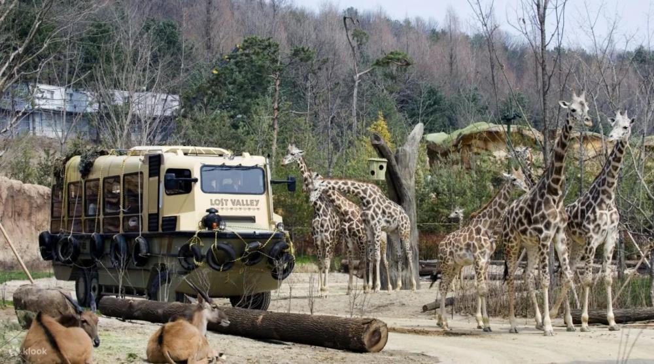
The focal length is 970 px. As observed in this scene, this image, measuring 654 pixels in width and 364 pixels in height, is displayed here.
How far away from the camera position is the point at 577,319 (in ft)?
50.0

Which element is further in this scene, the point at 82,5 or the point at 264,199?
the point at 82,5

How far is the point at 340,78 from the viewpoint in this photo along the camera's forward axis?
65.0 m

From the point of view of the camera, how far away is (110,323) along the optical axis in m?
13.5

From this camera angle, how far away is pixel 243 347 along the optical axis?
11727 mm

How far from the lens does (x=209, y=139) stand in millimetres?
42562

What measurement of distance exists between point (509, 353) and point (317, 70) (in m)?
43.0

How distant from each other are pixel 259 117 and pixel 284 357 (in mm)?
32291

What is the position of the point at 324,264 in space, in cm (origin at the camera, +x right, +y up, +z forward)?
(-7, -195, 2300)

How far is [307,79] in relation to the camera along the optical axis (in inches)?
2232

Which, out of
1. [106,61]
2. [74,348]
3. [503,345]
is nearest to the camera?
[74,348]

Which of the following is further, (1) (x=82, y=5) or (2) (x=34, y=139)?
(2) (x=34, y=139)

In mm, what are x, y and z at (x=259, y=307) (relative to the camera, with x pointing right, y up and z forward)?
(-1186, -2195, 17000)

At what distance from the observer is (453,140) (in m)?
41.7

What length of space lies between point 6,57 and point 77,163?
7.38m

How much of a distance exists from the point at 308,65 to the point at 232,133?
13.3m

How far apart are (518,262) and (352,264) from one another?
682 centimetres

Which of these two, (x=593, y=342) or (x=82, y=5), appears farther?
(x=82, y=5)

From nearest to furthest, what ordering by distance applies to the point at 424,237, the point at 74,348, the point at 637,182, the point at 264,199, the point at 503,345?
the point at 74,348, the point at 503,345, the point at 264,199, the point at 637,182, the point at 424,237

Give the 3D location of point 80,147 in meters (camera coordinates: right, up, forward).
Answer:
(-5.20, 0.72, 20.47)

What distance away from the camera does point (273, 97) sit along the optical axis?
50.1 m

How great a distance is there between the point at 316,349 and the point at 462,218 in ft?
52.4

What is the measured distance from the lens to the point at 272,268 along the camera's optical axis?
16172 millimetres
